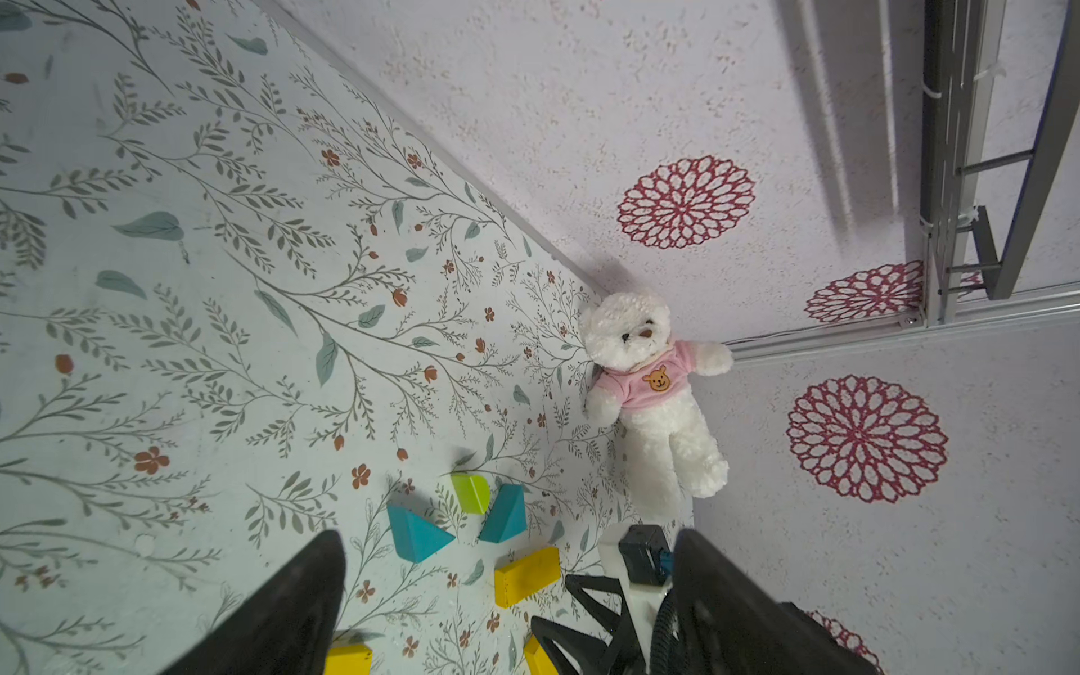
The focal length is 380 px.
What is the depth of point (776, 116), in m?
0.394
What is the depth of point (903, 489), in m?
0.629
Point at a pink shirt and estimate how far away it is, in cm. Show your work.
Location: (643, 387)
Endpoints: (613, 394), (695, 361)
Size in pixels = sqrt((695 - 613)^2 + (394 - 361)^2) = 88 px
Actual size: about 13.3 cm
Distance = focal length * actual size / size in pixels = 380 * 13.3 / 88 = 57.4 cm
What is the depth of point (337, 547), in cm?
9.0
